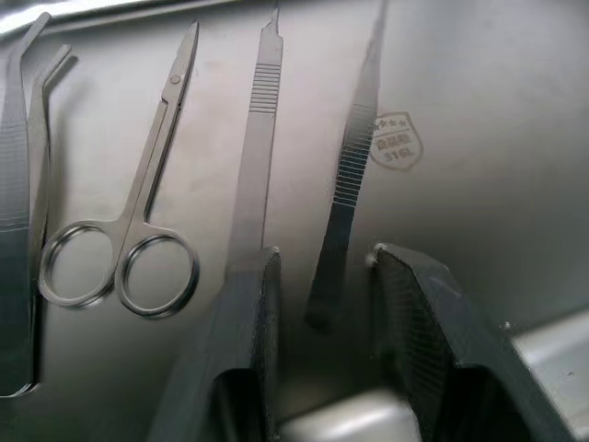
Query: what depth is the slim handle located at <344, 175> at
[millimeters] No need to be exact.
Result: Roughly 122 millimeters.
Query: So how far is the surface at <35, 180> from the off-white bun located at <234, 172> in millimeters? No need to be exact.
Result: I can't tell, because I don't see any off-white bun.
